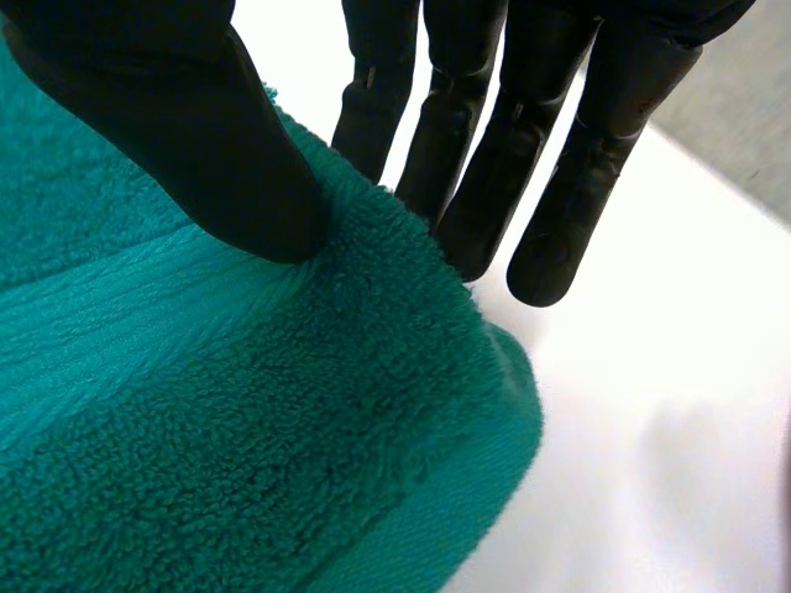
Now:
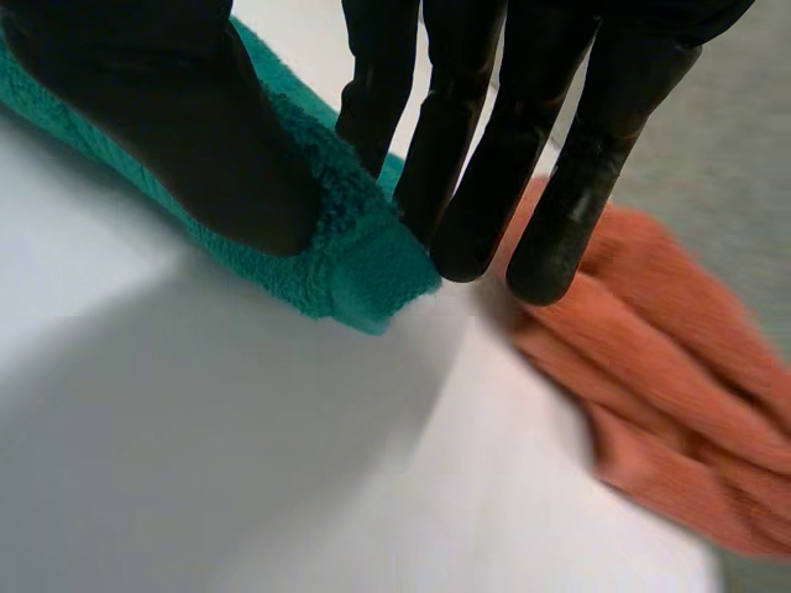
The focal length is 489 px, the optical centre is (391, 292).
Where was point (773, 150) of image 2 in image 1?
out of view
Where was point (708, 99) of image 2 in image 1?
out of view
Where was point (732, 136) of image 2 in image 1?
out of view
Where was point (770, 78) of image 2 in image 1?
out of view
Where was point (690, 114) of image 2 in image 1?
out of view
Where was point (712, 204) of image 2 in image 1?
out of view
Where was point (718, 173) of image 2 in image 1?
out of view
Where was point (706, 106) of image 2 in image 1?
out of view
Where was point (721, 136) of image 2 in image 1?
out of view
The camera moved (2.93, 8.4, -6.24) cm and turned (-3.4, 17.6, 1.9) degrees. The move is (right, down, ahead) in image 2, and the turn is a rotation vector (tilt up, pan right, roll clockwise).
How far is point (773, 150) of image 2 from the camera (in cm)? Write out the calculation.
Match in image 1: out of view, so can't triangulate
Depth by eye: about 52.0 cm
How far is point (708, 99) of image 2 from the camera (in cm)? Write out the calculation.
Match in image 1: out of view, so can't triangulate
Depth by eye: about 52.2 cm
